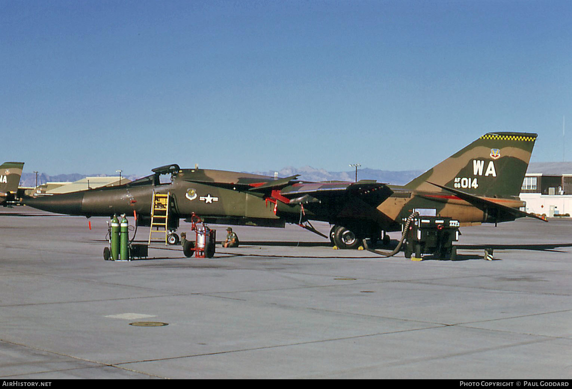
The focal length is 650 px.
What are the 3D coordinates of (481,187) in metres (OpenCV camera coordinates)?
(8.03, -0.27, 26.69)

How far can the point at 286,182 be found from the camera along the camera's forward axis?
2536 centimetres

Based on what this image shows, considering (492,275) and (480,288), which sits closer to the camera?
(480,288)

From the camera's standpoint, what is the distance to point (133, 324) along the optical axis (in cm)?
930

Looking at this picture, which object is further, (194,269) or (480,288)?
(194,269)

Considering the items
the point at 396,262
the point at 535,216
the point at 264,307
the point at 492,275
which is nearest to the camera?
the point at 264,307

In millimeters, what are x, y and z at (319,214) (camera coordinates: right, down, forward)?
(1328, 788, 26094)

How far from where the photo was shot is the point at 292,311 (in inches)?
423

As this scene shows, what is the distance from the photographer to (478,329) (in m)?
9.27

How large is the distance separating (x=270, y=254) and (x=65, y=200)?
8.93 meters

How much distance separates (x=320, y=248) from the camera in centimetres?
2706

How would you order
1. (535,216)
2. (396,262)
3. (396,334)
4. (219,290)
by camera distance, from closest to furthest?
(396,334)
(219,290)
(396,262)
(535,216)

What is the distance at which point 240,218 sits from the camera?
26.3 meters

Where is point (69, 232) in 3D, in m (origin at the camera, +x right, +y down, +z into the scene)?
(-12.17, 2.13, 36.53)

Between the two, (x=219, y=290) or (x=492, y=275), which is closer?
(x=219, y=290)

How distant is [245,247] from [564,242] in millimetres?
17960

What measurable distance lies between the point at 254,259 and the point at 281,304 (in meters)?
9.27

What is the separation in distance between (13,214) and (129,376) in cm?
6841

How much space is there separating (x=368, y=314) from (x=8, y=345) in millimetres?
5401

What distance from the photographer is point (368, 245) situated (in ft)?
92.3

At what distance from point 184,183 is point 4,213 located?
5130cm

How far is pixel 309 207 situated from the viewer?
84.9ft

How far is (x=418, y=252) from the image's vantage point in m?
21.4
